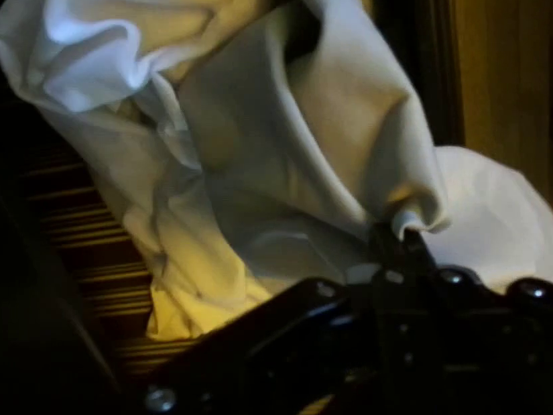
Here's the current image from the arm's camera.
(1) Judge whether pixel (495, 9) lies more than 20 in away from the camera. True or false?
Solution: true
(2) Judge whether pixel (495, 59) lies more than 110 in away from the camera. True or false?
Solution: false
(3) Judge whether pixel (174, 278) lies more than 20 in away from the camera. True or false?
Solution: false
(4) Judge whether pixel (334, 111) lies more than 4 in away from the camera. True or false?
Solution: true
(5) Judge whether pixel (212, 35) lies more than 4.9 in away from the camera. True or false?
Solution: true
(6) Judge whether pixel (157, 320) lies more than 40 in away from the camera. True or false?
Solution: false
